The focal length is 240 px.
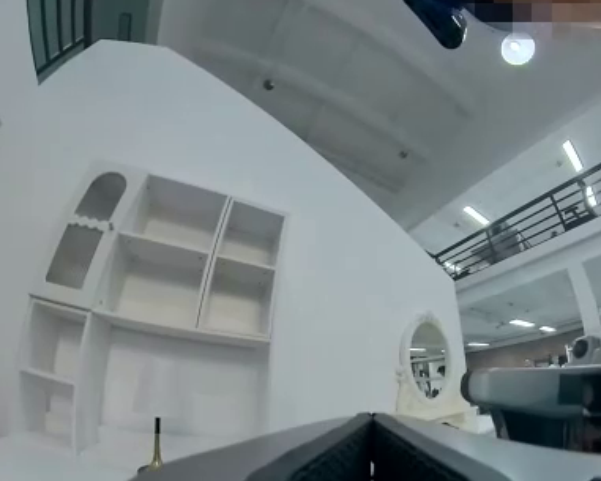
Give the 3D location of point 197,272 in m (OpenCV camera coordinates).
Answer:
(-0.502, 0.138, 1.171)

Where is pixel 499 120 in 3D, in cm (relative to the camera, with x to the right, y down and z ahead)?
(380.0, -274.8, 370.3)

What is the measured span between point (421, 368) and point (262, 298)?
1.174 m

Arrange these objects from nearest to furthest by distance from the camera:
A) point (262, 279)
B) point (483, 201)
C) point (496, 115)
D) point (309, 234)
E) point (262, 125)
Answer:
point (262, 279), point (309, 234), point (262, 125), point (496, 115), point (483, 201)

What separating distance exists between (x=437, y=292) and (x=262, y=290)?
4.918 ft

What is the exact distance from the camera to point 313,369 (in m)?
1.114

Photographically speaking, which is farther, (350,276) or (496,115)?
(496,115)

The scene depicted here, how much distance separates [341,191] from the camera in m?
1.902

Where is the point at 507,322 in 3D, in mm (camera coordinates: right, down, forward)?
(5244, 1938, 4334)

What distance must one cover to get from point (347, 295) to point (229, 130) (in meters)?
1.456

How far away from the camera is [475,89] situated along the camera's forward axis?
387.4cm

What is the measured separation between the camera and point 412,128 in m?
4.868

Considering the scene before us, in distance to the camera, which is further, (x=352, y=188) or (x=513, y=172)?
(x=513, y=172)

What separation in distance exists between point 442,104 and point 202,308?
5.698 meters

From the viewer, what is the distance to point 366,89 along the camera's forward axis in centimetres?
453.0

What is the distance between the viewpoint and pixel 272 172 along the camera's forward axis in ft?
5.626

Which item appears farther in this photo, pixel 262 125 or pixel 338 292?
pixel 262 125

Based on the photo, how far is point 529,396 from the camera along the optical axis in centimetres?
7.3

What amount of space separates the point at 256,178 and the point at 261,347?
1.070 meters

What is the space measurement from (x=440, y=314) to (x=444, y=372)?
50.2 cm

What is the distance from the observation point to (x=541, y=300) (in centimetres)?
327.8

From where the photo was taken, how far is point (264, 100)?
4885 mm

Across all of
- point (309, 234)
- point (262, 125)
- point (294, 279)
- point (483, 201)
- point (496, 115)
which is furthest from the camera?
point (483, 201)
